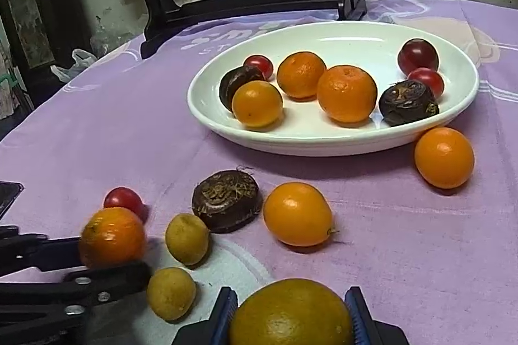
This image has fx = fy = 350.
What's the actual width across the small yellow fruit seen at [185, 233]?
Somewhere near 28 mm.
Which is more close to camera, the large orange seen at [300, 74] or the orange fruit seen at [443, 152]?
The orange fruit is nearer the lens.
